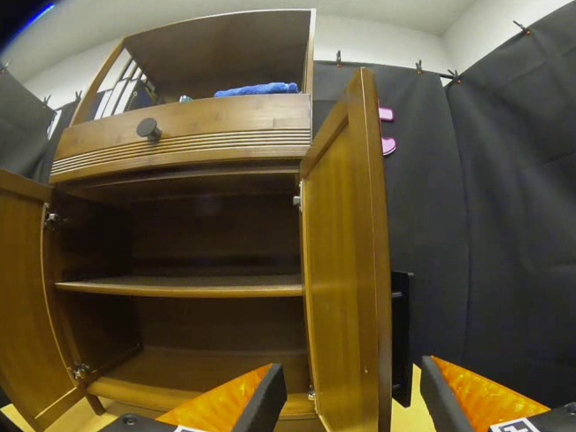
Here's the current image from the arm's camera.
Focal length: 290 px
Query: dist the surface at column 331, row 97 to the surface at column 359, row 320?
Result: around 112.7 cm
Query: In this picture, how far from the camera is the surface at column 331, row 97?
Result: around 110.2 cm
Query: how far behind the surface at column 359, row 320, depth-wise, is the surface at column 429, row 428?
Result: around 18.6 cm
